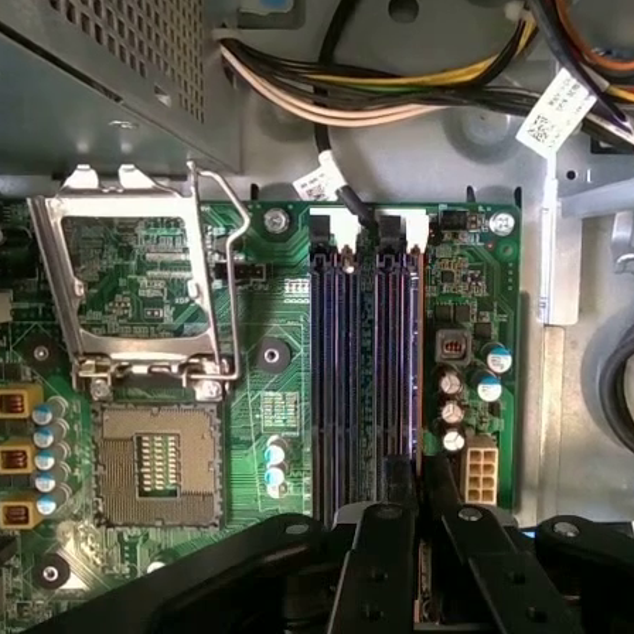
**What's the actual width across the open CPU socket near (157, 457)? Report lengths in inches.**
Close to 1.6 in.

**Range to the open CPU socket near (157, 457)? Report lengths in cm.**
Maybe 18.4 cm.

